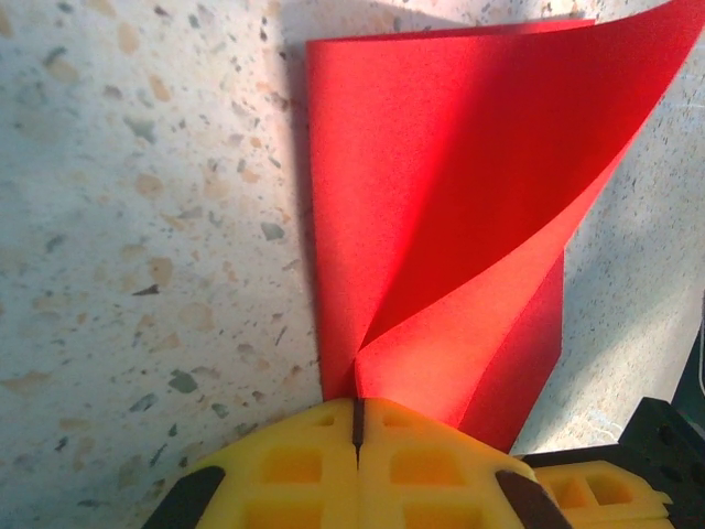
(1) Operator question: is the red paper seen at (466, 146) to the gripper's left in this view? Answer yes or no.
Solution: no
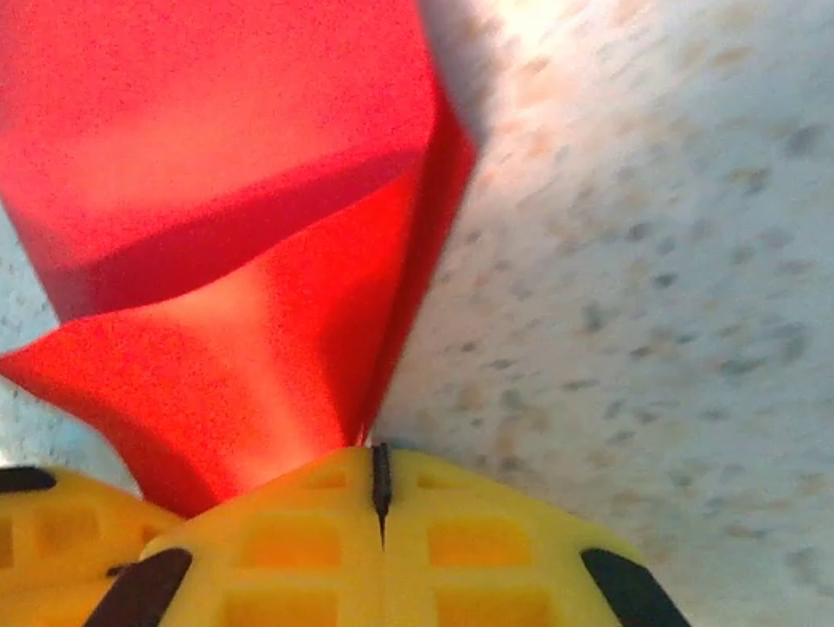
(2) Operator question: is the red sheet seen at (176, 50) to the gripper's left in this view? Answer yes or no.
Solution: yes
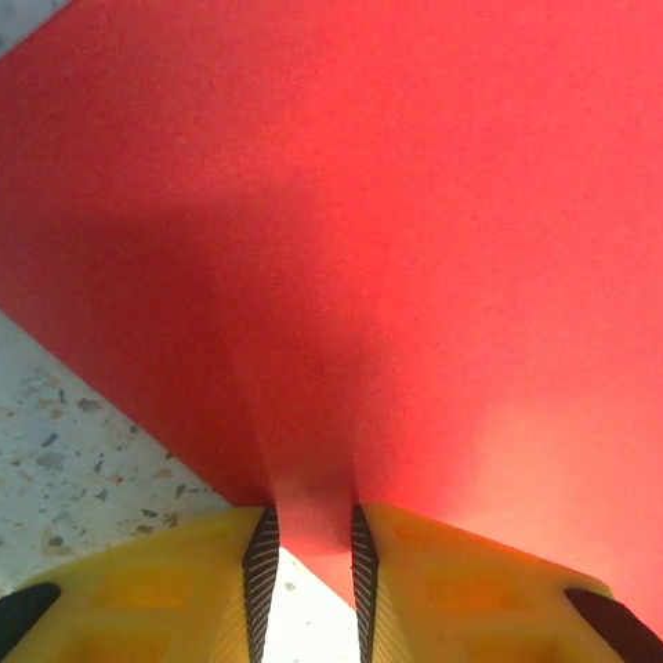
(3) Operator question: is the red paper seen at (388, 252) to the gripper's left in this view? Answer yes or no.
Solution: no
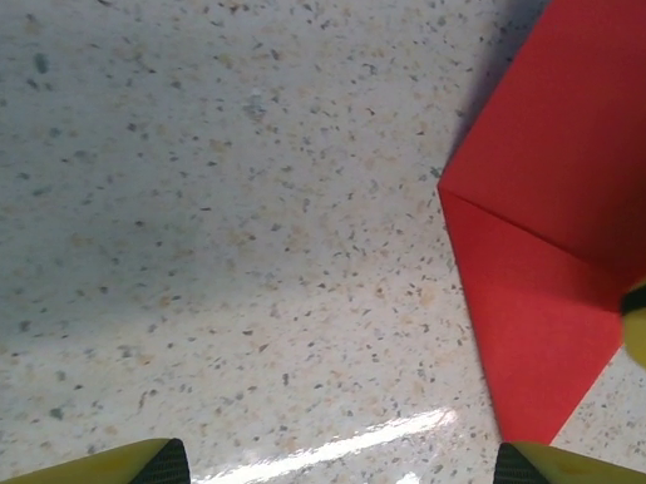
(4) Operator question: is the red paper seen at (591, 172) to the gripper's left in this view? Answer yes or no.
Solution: no
